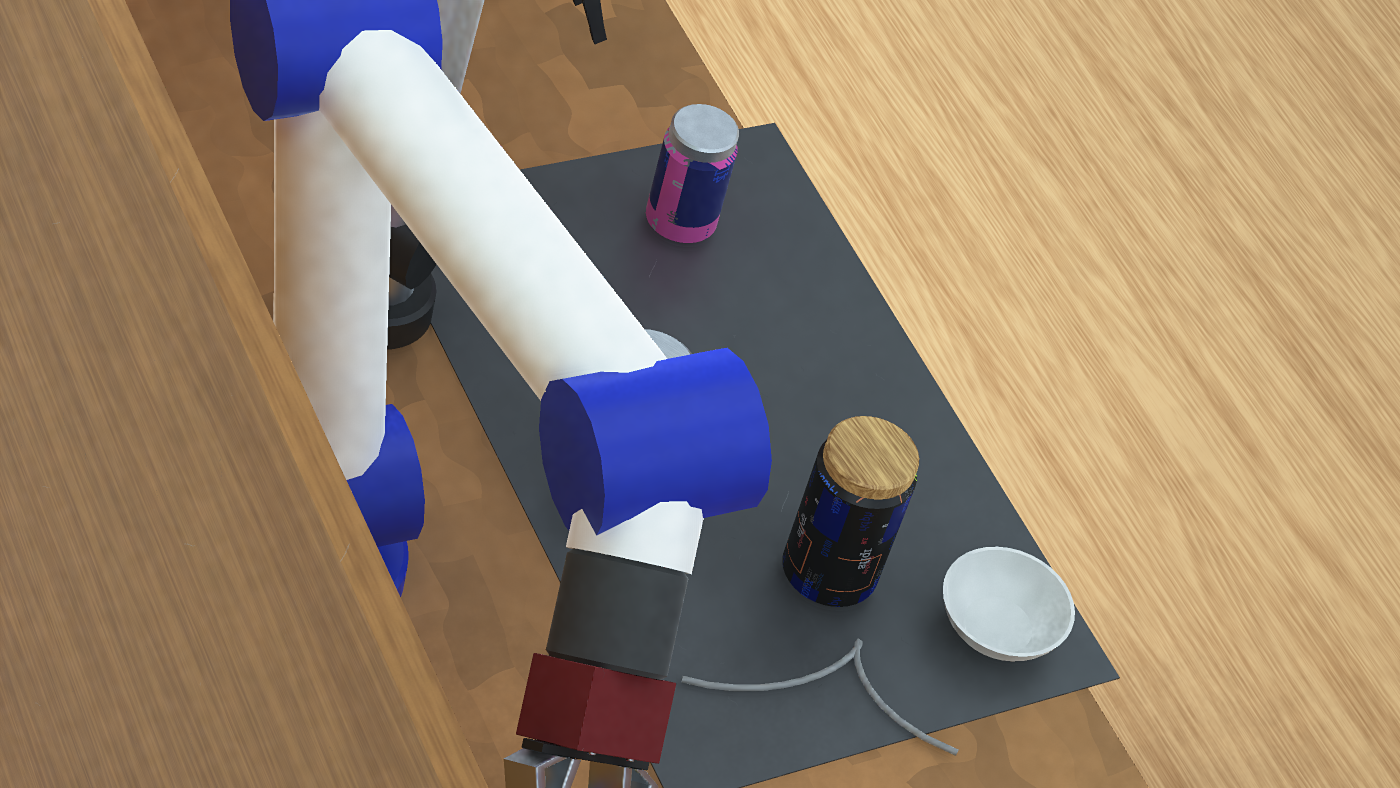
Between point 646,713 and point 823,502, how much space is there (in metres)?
0.426

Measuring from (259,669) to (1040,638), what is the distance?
0.775 metres

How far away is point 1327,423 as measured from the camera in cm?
367.6

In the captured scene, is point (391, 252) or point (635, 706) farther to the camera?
point (391, 252)

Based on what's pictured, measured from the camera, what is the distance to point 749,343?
2316 millimetres

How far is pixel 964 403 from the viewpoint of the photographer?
357.7 cm

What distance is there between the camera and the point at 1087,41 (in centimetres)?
408.2

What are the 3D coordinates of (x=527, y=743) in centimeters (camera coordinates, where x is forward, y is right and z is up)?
(165.5, -9.9, -20.0)

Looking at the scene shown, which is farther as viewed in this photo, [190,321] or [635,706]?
[635,706]

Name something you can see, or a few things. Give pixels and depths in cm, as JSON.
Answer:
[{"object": "jar", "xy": [851, 511], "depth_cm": 206.7}]

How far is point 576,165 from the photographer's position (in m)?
2.411

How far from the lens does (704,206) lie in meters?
2.339

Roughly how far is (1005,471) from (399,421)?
1627mm

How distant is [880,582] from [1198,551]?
1391 mm

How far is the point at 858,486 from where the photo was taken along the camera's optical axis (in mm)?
2051

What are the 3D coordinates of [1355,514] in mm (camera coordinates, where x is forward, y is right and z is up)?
(3581, 812, -149)

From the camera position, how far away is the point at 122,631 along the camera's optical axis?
6.092 ft

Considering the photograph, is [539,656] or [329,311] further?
[329,311]
